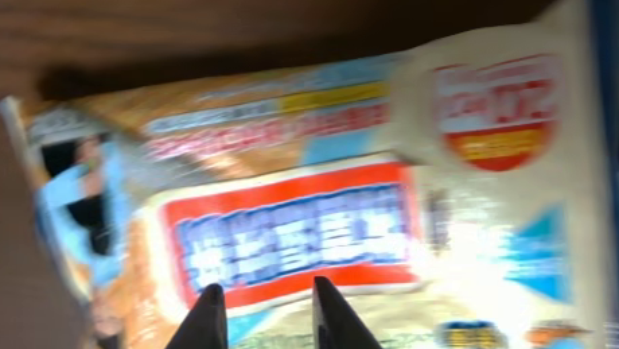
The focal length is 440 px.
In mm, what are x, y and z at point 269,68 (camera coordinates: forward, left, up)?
(175, 16, 43)

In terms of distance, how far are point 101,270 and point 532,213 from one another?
14.8 cm

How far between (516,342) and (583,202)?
0.053 metres

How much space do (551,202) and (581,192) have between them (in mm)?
11

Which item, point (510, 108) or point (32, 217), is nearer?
point (510, 108)

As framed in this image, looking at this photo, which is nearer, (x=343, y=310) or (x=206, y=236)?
(x=343, y=310)

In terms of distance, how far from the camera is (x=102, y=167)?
0.147 m

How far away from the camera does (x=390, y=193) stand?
0.148 meters

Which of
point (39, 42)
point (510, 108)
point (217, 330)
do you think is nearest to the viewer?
point (217, 330)

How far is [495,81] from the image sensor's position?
143 millimetres

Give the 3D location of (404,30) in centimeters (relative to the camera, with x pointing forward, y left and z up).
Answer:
(17.0, -3.6, 5.5)

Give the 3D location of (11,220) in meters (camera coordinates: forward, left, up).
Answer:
(0.194, 0.143, -0.022)

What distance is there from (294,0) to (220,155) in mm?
71

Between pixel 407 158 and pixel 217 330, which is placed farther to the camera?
pixel 407 158

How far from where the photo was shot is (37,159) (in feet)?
0.488

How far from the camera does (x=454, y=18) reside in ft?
0.551

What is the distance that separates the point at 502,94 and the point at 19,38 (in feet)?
0.646

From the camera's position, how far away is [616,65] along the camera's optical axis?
166 mm

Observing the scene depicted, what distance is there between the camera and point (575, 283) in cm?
15.6

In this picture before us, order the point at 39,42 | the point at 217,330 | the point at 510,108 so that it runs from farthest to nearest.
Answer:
the point at 39,42
the point at 510,108
the point at 217,330

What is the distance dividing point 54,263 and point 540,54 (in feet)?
0.707

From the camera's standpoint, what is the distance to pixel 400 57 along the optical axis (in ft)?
0.479

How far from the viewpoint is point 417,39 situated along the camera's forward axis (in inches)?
6.69
